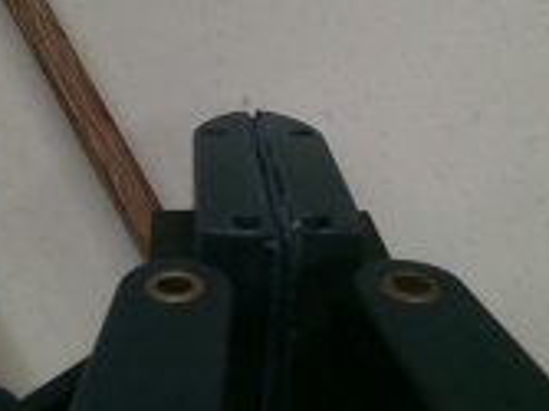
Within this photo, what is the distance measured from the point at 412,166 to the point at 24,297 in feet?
0.216

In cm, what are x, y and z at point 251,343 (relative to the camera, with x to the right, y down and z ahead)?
(-0.3, 1.5, 8.0)

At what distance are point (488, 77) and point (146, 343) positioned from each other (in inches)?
3.47

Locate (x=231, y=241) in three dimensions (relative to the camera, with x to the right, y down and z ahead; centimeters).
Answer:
(-0.5, 0.4, 7.7)

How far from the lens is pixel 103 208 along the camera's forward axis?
113 mm

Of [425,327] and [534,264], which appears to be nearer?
[425,327]

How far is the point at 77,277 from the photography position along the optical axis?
10.9 cm

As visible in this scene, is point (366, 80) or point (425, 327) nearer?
point (425, 327)

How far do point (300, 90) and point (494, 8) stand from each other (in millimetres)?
40

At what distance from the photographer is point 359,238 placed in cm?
7.9

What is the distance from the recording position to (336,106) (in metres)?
0.124

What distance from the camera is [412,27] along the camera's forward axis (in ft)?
0.429

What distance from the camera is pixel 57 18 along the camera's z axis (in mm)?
124

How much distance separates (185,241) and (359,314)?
2.2 cm

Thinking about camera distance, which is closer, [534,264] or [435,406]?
[435,406]

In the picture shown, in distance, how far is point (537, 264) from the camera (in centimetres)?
11.9

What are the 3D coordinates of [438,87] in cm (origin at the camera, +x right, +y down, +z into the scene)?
(2.8, -2.1, 12.7)

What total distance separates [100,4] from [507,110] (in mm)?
74

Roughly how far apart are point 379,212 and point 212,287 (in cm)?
5.3

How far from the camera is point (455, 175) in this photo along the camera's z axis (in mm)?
122

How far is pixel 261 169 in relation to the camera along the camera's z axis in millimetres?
88
